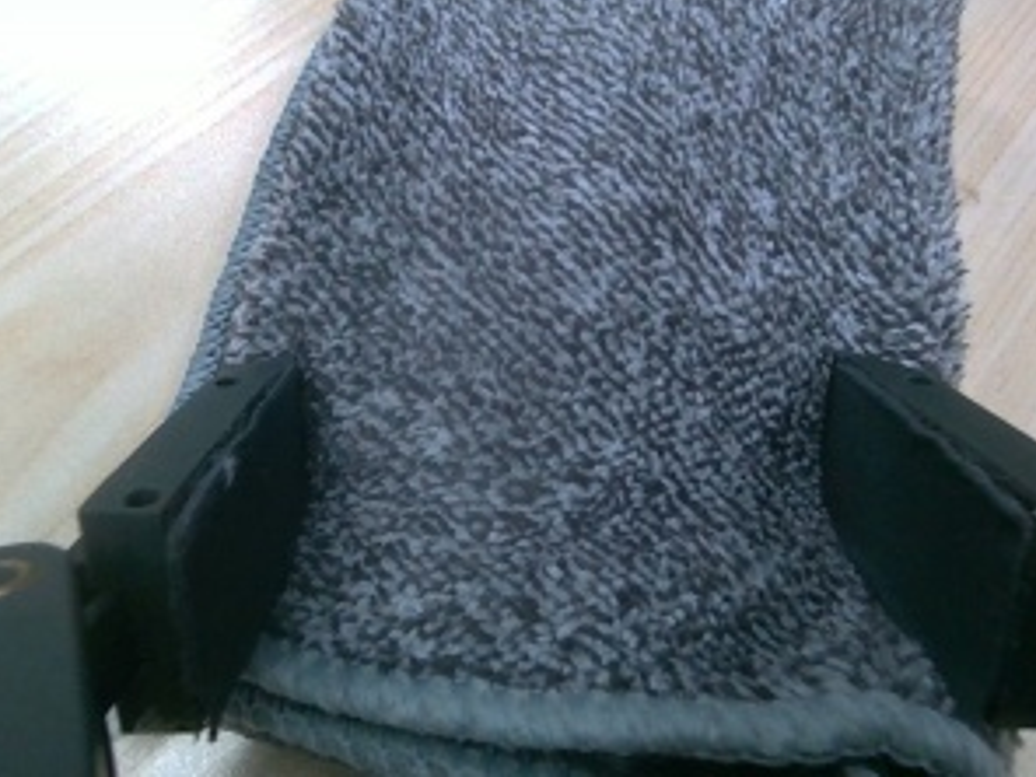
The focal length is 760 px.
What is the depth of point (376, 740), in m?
0.084
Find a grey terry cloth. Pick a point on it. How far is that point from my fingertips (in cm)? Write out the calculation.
Where the fingertips would meet: pixel (555, 407), depth ≈ 11.4 cm
Grey terry cloth: pixel (600, 208), depth ≈ 10.5 cm
Forward = object depth - fingertip depth = 10.5 - 11.4 = -0.9 cm
Right of the fingertips ≈ 0.6 cm
Down from the fingertips ≈ -2.8 cm
Straight-line distance = √(forward² + right² + down²) = √((-0.9)² + 0.6² + (-2.8)²) = 3.0 cm
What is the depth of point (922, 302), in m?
0.101
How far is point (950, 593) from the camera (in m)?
0.070
